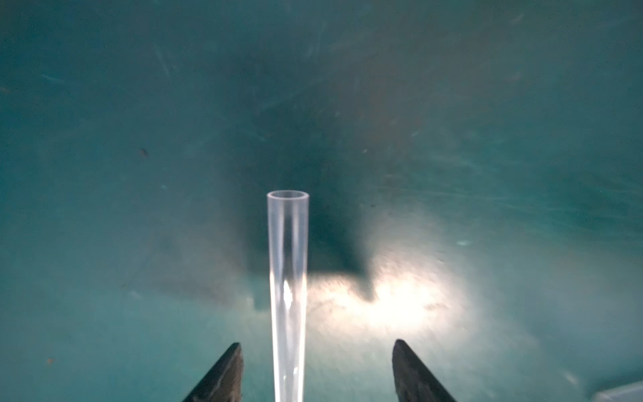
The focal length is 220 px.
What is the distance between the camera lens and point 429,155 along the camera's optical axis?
87 mm

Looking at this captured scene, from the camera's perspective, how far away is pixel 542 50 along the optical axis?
0.252ft

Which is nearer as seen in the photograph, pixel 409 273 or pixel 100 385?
pixel 409 273

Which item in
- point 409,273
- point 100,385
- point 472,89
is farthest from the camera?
point 100,385

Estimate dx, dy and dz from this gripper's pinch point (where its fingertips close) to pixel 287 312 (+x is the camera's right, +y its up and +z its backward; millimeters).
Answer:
(-15, 5, -11)

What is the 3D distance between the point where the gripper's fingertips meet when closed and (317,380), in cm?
4.7

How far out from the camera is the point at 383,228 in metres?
0.096

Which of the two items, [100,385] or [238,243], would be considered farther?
[100,385]

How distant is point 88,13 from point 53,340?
0.470 ft

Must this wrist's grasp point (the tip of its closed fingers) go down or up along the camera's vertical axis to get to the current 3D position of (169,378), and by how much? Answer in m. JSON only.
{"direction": "down", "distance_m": 0.036}

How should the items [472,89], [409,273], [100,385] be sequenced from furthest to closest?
[100,385] → [409,273] → [472,89]

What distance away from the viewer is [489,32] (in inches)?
2.95

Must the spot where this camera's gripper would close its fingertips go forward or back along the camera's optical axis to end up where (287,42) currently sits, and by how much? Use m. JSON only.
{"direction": "back", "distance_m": 0.020}

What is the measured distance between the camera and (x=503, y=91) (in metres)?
0.080

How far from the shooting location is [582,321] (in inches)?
4.45

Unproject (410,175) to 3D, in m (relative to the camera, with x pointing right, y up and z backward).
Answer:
(0.037, 0.013, -0.089)

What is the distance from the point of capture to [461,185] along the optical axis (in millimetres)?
91

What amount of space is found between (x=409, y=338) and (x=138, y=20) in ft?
0.540

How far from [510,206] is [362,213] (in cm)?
6.2

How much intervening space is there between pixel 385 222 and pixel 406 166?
0.89 inches

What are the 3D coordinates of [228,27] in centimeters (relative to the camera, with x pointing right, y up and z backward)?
(-3.0, 5.6, -7.4)

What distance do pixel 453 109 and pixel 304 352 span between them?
0.400ft

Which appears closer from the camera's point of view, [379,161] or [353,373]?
[379,161]

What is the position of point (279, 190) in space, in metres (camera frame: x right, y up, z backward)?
(-0.016, 0.007, -0.091)

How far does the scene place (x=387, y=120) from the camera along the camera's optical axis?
0.083 m

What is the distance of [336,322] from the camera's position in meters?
0.111

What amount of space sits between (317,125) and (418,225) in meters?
0.058
